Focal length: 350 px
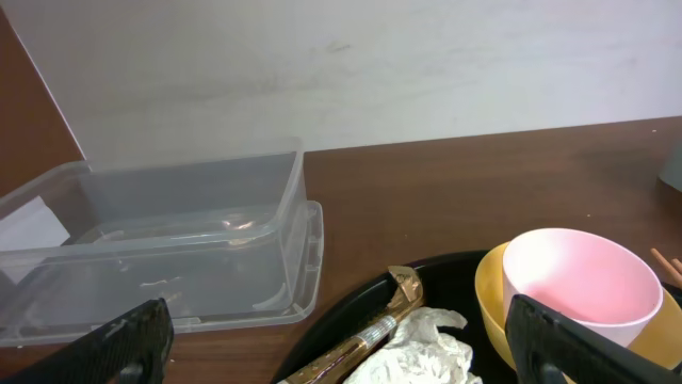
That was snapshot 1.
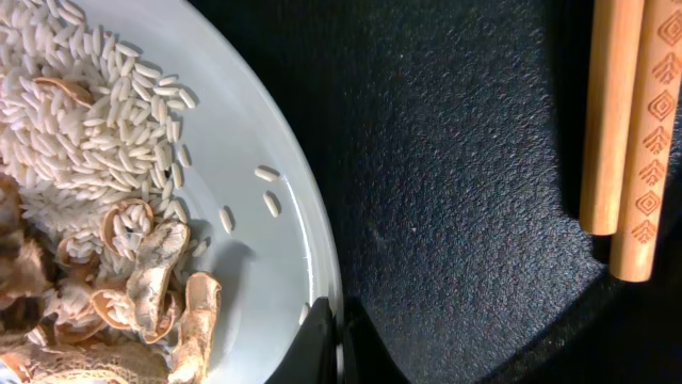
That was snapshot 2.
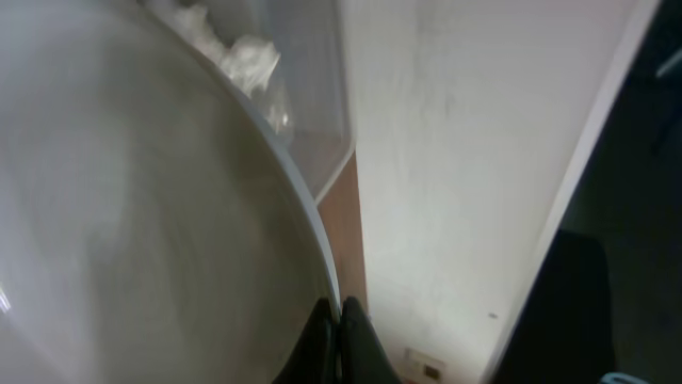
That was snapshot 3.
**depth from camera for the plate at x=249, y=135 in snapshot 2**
That's 3.7 inches.

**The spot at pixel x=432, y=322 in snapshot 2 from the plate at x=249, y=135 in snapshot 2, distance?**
It comes to 3.0 inches.

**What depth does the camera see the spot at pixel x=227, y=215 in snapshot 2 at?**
I'd estimate 4.1 inches.

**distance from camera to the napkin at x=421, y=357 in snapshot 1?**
Around 9.1 inches.

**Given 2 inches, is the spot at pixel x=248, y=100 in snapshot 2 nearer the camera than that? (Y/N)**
N.

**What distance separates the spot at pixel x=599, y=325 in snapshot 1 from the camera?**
It's roughly 6.7 inches from the lens.

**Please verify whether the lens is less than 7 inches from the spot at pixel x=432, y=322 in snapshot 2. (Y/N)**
Y.

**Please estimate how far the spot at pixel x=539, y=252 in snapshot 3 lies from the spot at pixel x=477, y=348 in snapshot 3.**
I'd say 17.1 inches.

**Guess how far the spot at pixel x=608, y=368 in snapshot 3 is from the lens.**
It's about 38.3 inches away.

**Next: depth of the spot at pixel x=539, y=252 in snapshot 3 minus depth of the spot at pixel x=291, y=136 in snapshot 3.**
It's 8.0 inches deeper.

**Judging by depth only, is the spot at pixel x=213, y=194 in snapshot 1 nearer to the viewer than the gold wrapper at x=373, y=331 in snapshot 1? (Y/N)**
N.

